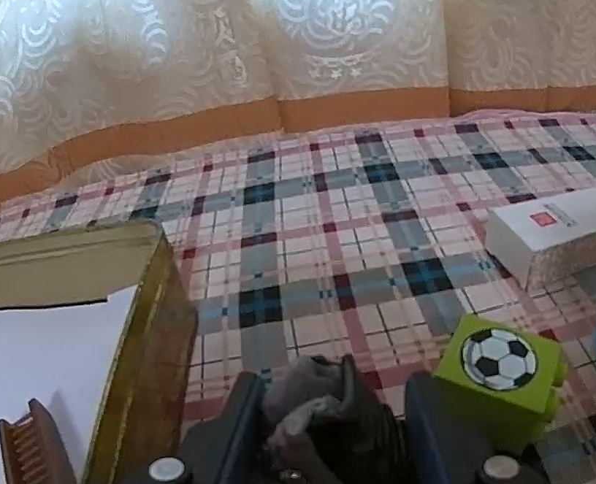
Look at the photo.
1. quick check: the surface at [383, 381] or the surface at [535, 367] closer to cam?
surface at [535, 367]
2. Which is nearer in depth, the surface at [595, 360] or the surface at [418, 123]?
surface at [595, 360]
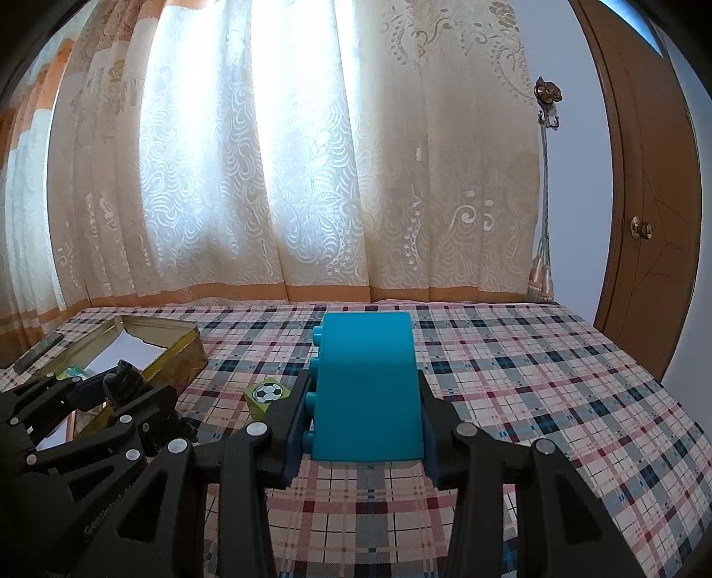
3. quick check: the surface at [590, 278] or the surface at [280, 190] closer to cam?
surface at [280, 190]
4. Which is nearer in depth, the surface at [444, 262] or the surface at [230, 359]?
surface at [230, 359]
